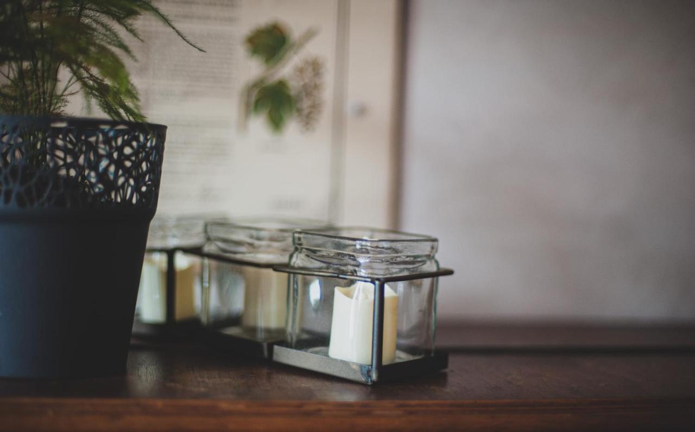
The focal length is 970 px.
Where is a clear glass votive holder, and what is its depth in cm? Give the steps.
Location: (362, 303)
Opposite edges: (290, 295), (436, 313)
Size in the image = √((436 - 290)² + (313 - 295)²) = 147 px
Physical size ≈ 8.5 cm
Depth = focal length × physical size / size in the image = 970 × 8.5 / 147 = 56.1 cm
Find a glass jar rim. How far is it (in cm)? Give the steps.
Location: (365, 241)
Opposite edges: (292, 237), (437, 245)
Size in the image = √((437 - 292)² + (245 - 237)²) = 145 px
Physical size ≈ 8.4 cm
Depth = focal length × physical size / size in the image = 970 × 8.4 / 145 = 56.2 cm
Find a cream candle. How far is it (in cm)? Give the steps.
Location: (361, 323)
Opposite edges: (358, 362), (365, 282)
Size in the image = √((365 - 358)² + (362 - 282)²) = 80 px
Physical size ≈ 4.6 cm
Depth = focal length × physical size / size in the image = 970 × 4.6 / 80 = 55.8 cm
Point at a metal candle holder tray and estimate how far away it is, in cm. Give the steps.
Location: (354, 368)
Opposite edges: (275, 344), (446, 353)
Size in the image = √((446 - 275)² + (353 - 344)²) = 171 px
Physical size ≈ 9.8 cm
Depth = focal length × physical size / size in the image = 970 × 9.8 / 171 = 55.6 cm
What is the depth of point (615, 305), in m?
0.810
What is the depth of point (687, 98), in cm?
81.0
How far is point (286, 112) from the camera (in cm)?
75.1
